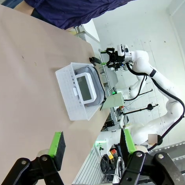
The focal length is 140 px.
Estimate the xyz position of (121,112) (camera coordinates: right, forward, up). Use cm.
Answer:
(49.6, 240.7, -34.3)

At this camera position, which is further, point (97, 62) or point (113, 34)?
point (113, 34)

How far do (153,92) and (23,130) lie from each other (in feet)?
9.979

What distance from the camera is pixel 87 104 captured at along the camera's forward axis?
67.5cm

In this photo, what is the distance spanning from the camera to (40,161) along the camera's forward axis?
0.284 feet

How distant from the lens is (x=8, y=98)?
0.914ft

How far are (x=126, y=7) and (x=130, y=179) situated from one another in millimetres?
3247

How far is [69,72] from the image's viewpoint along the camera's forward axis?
0.482m

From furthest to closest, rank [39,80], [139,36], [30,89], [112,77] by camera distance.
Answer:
[139,36]
[112,77]
[39,80]
[30,89]

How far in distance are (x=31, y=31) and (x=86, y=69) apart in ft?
1.046

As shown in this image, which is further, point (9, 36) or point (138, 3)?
point (138, 3)

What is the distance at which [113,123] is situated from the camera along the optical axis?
2.059 meters

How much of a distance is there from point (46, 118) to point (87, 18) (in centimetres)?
50.0

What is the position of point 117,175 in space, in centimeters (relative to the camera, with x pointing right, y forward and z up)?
(22.7, 106.9, -70.8)

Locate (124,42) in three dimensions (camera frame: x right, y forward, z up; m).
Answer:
(0.744, 3.017, 1.125)

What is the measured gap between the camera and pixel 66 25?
25.03 inches

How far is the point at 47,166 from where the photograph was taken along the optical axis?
0.270 ft

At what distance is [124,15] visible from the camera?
286.6 centimetres

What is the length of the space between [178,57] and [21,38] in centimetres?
321.7

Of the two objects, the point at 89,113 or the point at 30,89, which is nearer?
the point at 30,89

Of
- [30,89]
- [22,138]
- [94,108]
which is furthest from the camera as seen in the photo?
[94,108]

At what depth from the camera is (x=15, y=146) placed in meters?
0.265

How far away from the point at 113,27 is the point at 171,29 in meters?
1.348
